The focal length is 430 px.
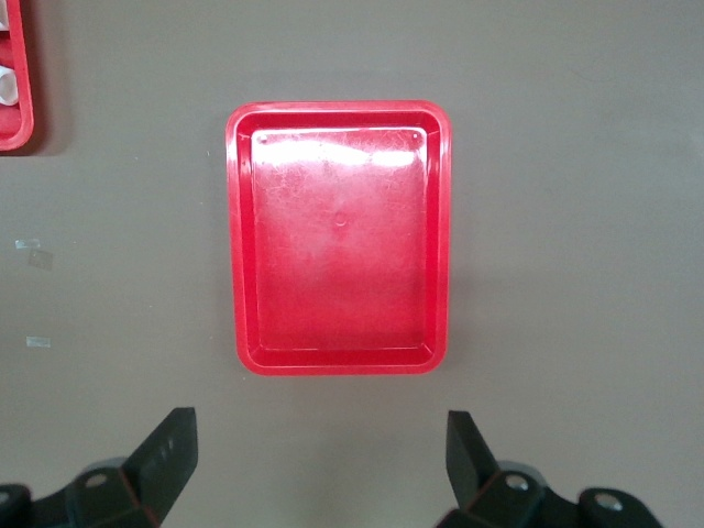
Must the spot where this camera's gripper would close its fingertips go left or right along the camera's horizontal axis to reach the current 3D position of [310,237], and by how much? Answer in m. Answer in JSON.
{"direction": "left", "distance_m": 0.046}

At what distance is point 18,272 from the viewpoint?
0.56 m

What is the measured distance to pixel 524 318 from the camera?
56.2 cm

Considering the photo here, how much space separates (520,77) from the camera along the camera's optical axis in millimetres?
519

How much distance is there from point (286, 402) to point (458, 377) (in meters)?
0.23

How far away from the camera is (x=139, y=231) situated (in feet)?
1.80

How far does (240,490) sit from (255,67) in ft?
1.86

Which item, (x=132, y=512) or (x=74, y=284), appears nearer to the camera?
(x=132, y=512)

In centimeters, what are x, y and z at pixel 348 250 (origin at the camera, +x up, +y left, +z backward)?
(2.0, 0.9, -54.9)

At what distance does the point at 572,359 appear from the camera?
570 mm

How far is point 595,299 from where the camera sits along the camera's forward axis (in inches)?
21.98

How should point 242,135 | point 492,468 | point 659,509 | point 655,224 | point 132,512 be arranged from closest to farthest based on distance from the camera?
point 132,512, point 492,468, point 242,135, point 655,224, point 659,509

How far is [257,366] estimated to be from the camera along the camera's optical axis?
1.780ft

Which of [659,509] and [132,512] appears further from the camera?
[659,509]

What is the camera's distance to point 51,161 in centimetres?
53.5

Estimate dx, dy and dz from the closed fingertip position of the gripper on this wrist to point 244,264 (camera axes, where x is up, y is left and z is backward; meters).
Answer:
(0.061, 0.125, -0.363)

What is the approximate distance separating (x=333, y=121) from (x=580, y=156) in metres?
0.31

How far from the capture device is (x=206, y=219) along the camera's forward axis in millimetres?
545

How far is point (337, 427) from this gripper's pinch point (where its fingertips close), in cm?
45.1

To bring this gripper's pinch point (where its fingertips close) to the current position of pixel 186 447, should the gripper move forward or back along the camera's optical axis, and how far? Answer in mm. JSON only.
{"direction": "back", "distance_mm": 22}

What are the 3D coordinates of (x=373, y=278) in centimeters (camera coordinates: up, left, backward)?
(-1.7, -2.4, -55.5)

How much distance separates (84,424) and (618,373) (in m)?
0.74

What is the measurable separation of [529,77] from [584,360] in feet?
1.23

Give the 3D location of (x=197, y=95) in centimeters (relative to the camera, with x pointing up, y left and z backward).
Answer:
(21.1, 19.5, -52.3)

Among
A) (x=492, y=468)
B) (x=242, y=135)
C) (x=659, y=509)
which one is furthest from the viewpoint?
(x=659, y=509)

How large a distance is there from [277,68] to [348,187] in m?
0.17

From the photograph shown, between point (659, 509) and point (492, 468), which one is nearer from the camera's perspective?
point (492, 468)
